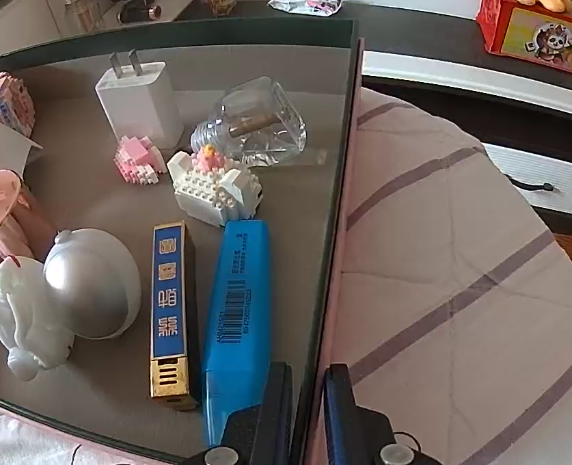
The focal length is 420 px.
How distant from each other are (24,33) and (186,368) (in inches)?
42.33

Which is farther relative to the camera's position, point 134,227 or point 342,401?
point 134,227

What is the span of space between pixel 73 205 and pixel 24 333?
0.11m

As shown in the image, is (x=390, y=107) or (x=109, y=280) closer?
(x=109, y=280)

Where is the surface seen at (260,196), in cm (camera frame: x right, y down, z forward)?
(-1.3, -1.8, 20.7)

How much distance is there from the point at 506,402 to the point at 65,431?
6.56 inches

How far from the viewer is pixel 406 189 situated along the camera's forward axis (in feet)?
0.70

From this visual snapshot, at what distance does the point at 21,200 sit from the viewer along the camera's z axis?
170 mm

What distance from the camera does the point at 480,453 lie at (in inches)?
5.31

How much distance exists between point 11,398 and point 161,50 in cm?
22.7

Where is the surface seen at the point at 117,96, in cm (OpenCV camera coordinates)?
(-9.4, -7.8, 21.5)

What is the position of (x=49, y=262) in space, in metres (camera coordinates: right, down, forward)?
(-0.094, 0.010, 0.149)

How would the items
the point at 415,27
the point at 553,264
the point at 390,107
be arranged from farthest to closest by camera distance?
1. the point at 415,27
2. the point at 390,107
3. the point at 553,264

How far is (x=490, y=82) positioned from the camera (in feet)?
2.62

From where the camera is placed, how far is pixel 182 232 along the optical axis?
183mm

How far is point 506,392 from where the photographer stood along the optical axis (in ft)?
0.48

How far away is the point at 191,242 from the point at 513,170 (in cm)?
95.2

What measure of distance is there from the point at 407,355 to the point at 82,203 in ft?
0.64

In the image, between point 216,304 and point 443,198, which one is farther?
point 443,198

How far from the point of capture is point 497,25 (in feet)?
2.65

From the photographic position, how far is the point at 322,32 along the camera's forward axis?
9.19 inches

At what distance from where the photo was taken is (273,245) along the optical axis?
199 mm

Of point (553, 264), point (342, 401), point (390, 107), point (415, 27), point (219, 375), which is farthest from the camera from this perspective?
point (415, 27)
